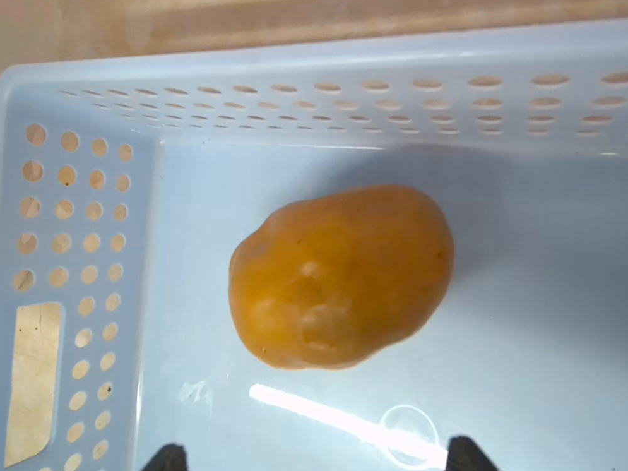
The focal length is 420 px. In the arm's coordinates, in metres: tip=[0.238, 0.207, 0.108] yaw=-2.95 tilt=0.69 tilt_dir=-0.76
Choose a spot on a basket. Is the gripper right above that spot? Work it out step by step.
Basket: pixel (611, 151)
Where the gripper would land: (413, 373)
Error right in the image: about 0.072 m
Error up in the image: about 0.080 m
Image right, in the arm's axes = (cos(yaw), sin(yaw)) = (cos(-2.95), sin(-2.95)) = (-0.982, -0.190)
Image up, in the arm's axes = (-sin(yaw), cos(yaw)) = (0.190, -0.982)
Move = error right * image right + error up * image up = 0.072 * (-0.982, -0.190) + 0.080 * (0.190, -0.982) = (-0.056, -0.092) m
Target = tip + move = (0.238, 0.207) + (-0.056, -0.092) = (0.182, 0.115) m
Distance to move = sqrt((-0.056)^2 + (-0.092)^2) = 0.108 m
Lined up (within 0.02 m)? 0.108 >= 0.02, so no
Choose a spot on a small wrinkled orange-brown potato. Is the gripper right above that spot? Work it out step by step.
Small wrinkled orange-brown potato: pixel (342, 269)
Where the gripper would land: (413, 373)
Error right in the image: about -0.009 m
Error up in the image: about 0.041 m
Image right, in the arm's axes = (cos(yaw), sin(yaw)) = (cos(-2.95), sin(-2.95)) = (-0.982, -0.190)
Image up, in the arm's axes = (-sin(yaw), cos(yaw)) = (0.190, -0.982)
Move = error right * image right + error up * image up = -0.009 * (-0.982, -0.190) + 0.041 * (0.190, -0.982) = (0.017, -0.039) m
Target = tip + move = (0.238, 0.207) + (0.017, -0.039) = (0.255, 0.168) m
Distance to move = sqrt(0.017^2 + (-0.039)^2) = 0.043 m
Lined up (within 0.02 m)? 0.043 >= 0.02, so no
